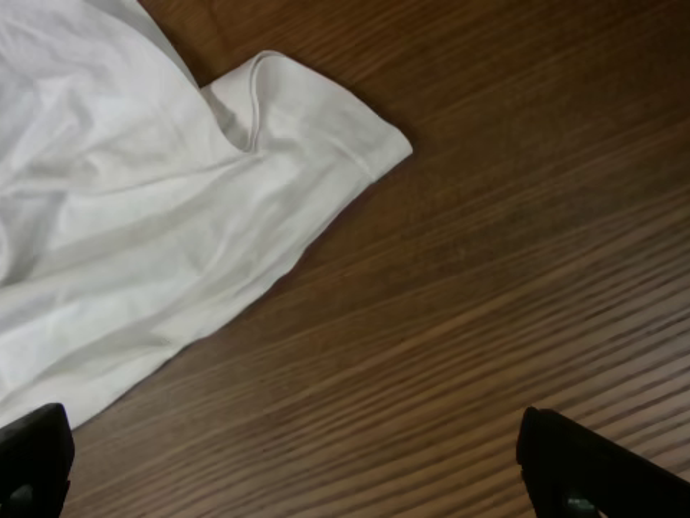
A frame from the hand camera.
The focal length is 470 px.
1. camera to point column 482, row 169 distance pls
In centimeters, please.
Around 22.2cm.
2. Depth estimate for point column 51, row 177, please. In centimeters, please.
Around 23.4cm.
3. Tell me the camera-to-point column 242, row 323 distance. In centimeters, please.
Around 23.1cm.
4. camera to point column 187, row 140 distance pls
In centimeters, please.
Around 22.9cm.
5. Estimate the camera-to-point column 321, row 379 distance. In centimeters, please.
Around 23.0cm.
